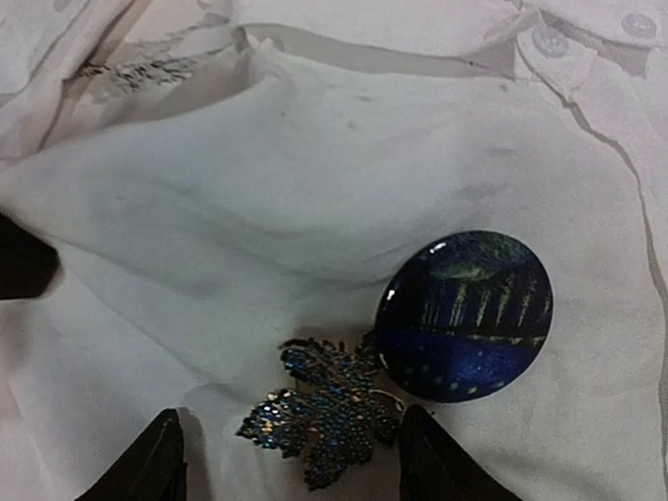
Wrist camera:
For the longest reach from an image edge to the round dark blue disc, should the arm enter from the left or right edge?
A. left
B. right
A
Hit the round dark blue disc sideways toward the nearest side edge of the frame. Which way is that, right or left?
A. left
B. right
B
